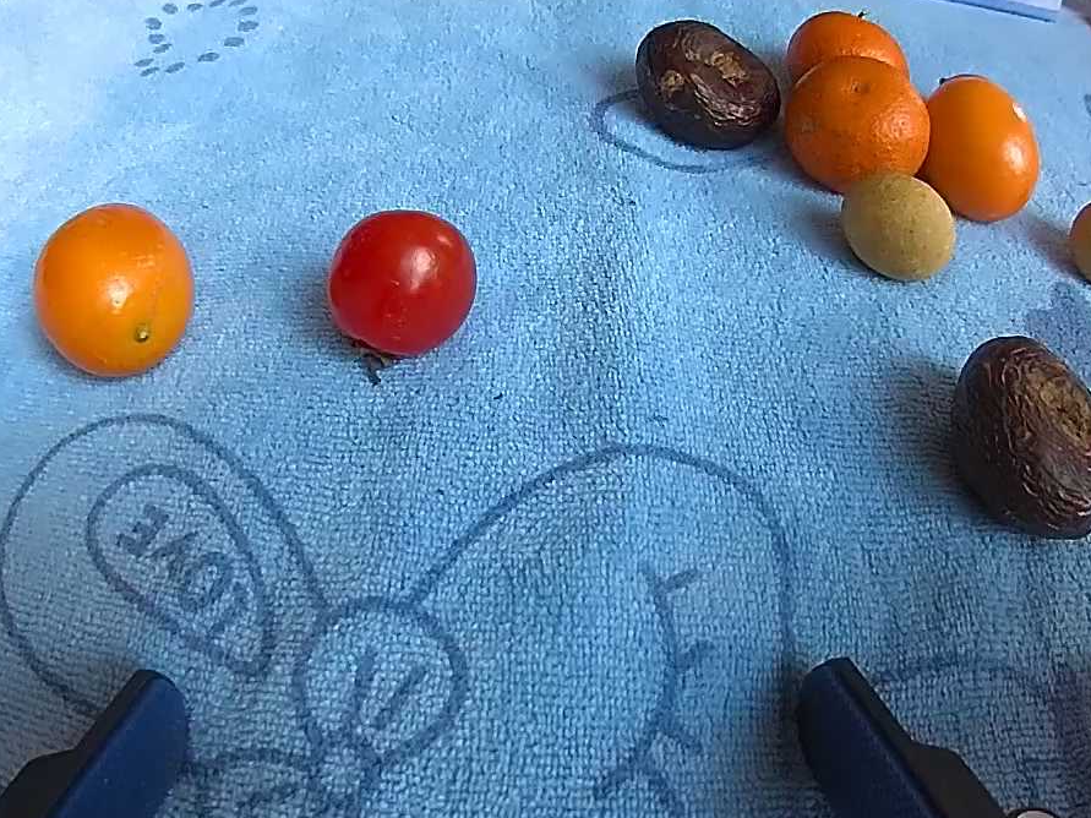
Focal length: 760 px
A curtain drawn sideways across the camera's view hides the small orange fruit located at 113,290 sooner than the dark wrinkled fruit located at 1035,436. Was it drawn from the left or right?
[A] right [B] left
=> B
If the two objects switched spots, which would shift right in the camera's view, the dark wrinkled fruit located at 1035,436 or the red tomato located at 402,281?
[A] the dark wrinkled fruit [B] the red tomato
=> B
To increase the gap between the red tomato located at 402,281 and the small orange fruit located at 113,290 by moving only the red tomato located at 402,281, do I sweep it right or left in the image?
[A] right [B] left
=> A
